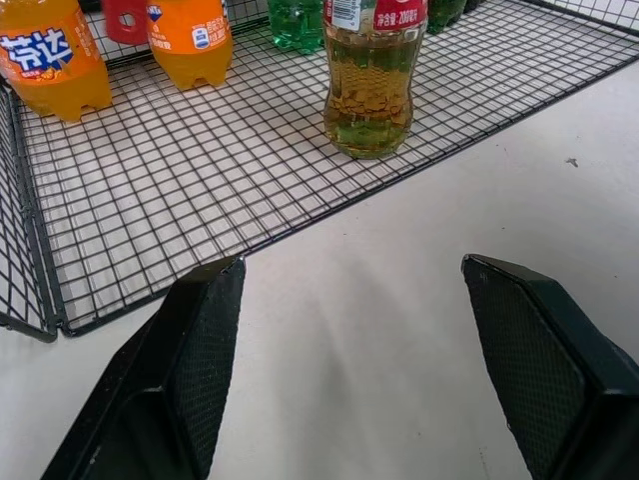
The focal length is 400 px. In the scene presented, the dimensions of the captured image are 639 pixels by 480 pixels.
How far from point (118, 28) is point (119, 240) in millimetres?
190

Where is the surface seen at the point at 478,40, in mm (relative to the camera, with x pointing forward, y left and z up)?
(343, -135, 172)

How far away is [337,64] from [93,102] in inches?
7.32

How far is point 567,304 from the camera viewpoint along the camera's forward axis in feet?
0.227

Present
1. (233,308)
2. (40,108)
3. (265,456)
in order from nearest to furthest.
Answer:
(233,308)
(265,456)
(40,108)

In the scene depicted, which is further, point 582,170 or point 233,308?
point 582,170

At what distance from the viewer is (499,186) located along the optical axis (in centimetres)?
22.3

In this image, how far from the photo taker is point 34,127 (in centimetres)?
27.1

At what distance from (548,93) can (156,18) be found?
0.918 feet

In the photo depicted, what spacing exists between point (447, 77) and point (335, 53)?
0.131m

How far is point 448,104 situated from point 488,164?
6.6 cm

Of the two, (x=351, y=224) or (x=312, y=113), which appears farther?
(x=312, y=113)

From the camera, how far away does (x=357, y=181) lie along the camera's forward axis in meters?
0.230

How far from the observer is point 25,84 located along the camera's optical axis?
0.833 feet

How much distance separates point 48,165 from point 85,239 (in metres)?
0.078

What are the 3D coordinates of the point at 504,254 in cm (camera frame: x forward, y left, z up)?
(19.2, -8.8, -0.8)

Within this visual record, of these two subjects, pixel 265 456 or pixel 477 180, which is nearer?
pixel 265 456

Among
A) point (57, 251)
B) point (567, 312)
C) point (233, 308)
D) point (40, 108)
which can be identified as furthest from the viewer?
point (40, 108)

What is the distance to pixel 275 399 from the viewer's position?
0.150m

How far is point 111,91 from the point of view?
1.007ft

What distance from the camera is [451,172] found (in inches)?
9.10

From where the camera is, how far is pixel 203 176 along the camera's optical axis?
235 millimetres

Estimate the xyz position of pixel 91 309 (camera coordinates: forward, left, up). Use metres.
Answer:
(0.177, 0.105, -0.032)
